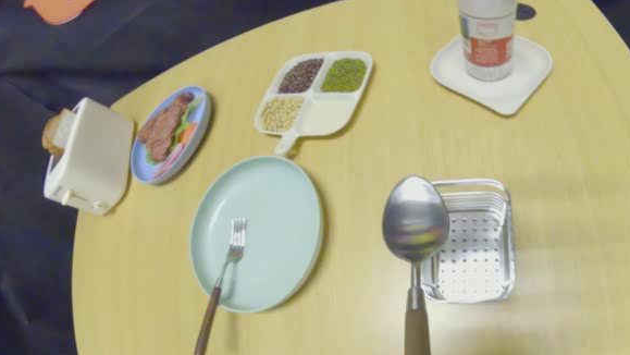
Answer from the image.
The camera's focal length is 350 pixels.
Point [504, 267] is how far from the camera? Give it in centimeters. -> about 28.3 centimeters
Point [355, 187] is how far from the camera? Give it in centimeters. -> about 40.9 centimeters
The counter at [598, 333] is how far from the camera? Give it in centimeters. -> about 21.4 centimeters
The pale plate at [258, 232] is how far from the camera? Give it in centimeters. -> about 44.2 centimeters
